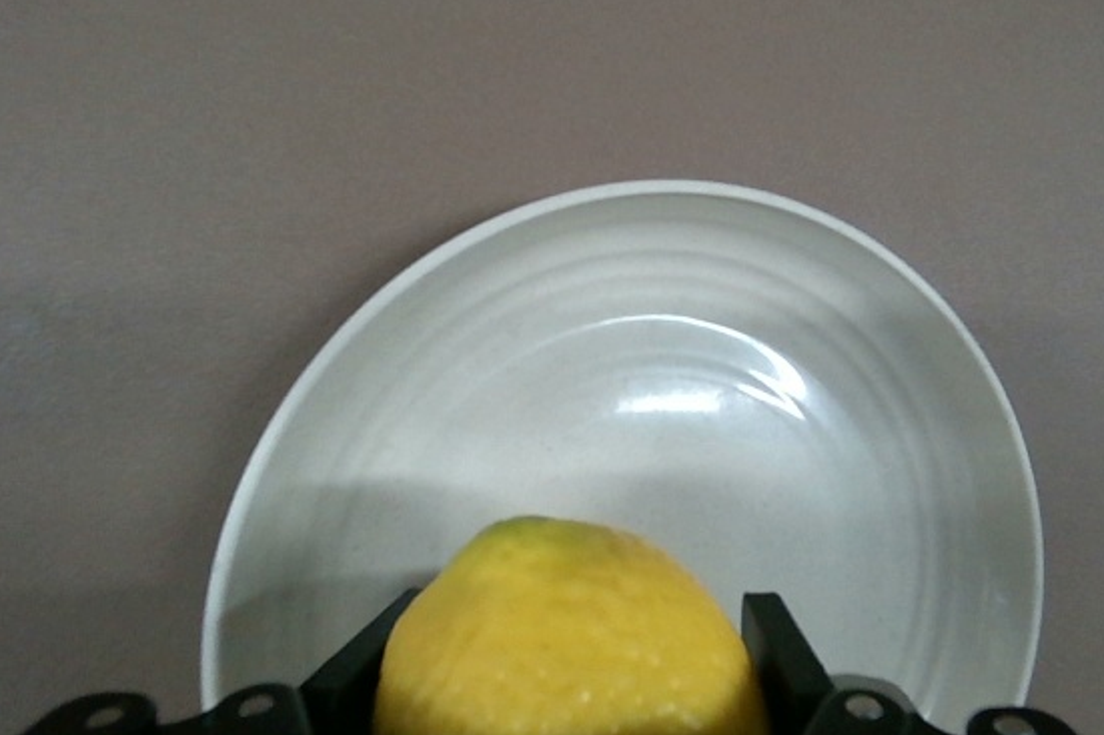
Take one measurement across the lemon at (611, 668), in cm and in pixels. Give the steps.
Actual size ≈ 5.7 cm
Endpoints: (381, 668), (752, 668)
Size in pixels = 752 − 381 = 371 px
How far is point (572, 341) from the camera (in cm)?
18.5
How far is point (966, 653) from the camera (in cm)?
20.8
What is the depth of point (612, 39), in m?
0.193
